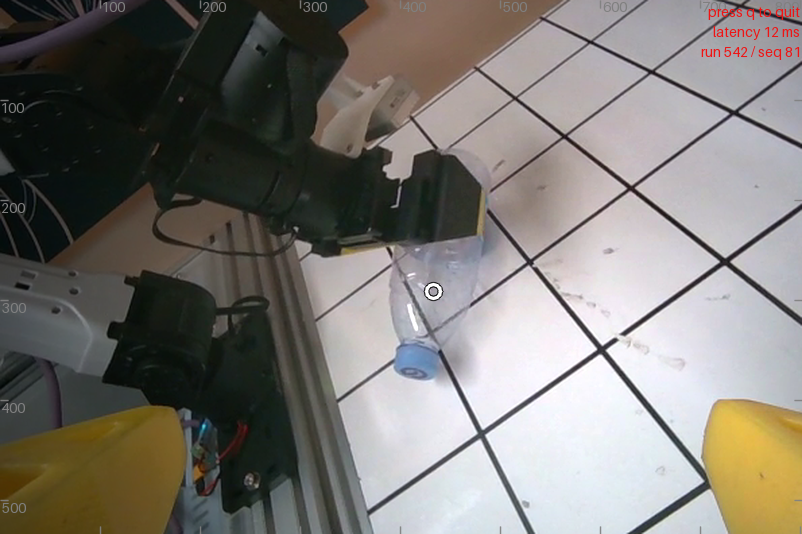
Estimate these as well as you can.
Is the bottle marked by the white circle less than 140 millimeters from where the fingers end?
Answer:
No.
